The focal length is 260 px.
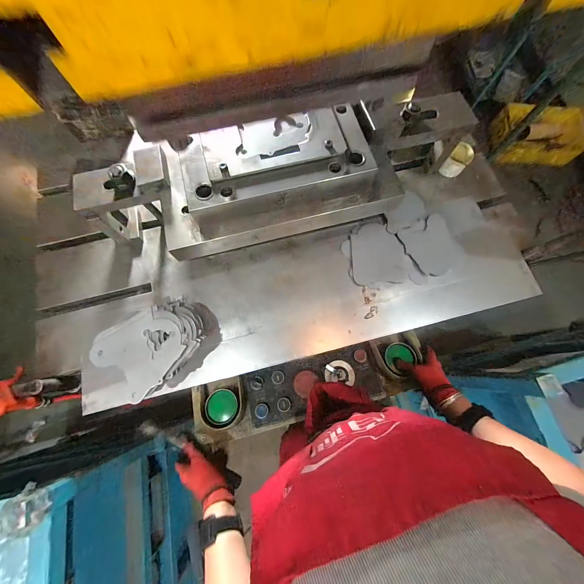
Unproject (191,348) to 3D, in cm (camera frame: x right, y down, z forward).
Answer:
(-17.7, 9.8, 44.8)

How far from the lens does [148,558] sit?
0.69 meters

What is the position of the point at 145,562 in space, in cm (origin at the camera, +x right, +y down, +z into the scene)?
(-39.4, 72.6, 68.6)

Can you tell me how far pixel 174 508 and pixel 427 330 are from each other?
1.35m

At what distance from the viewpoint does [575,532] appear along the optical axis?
15.0cm

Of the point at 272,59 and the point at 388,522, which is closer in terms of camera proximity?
the point at 272,59

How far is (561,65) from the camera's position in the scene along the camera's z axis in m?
1.48

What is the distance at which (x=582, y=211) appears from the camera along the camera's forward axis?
155.3 centimetres

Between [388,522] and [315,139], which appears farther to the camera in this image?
[315,139]

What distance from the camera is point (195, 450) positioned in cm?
47.4

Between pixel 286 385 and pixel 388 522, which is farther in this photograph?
pixel 286 385

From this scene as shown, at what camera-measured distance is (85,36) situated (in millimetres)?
123

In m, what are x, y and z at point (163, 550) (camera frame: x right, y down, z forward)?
(-0.399, 0.801, 0.791)

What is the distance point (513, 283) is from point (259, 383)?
62.1 centimetres

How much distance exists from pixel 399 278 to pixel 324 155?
1.022ft

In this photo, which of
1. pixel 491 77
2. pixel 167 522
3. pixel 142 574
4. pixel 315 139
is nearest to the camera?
pixel 315 139

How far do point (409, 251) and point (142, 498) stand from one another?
0.99 meters

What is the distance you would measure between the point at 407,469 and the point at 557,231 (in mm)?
2341

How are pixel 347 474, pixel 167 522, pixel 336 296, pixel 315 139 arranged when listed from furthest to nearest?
pixel 167 522 > pixel 336 296 > pixel 315 139 > pixel 347 474

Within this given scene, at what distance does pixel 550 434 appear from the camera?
504mm

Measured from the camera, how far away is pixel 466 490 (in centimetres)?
18.0

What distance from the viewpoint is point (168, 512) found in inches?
33.04

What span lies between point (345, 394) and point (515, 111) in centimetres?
232.0
